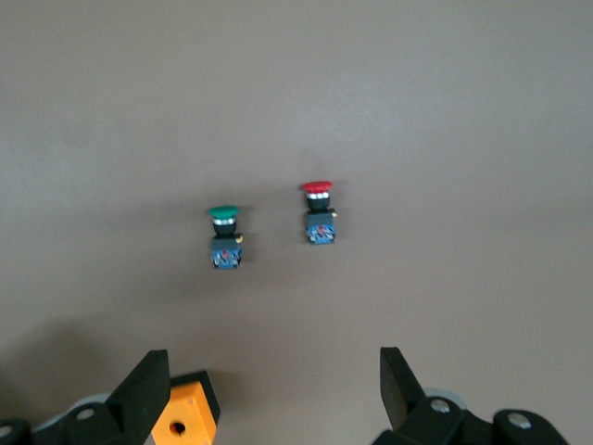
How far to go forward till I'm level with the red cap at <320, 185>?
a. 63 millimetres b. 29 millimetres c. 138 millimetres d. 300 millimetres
d.
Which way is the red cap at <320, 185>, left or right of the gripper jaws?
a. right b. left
a.
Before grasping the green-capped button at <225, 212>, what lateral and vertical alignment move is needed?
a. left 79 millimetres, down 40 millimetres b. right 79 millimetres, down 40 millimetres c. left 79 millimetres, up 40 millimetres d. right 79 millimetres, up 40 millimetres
c.
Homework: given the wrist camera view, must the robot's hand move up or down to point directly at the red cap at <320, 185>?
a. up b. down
a.
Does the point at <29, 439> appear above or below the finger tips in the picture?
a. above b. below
b.
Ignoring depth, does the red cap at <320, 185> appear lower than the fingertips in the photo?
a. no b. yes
a.
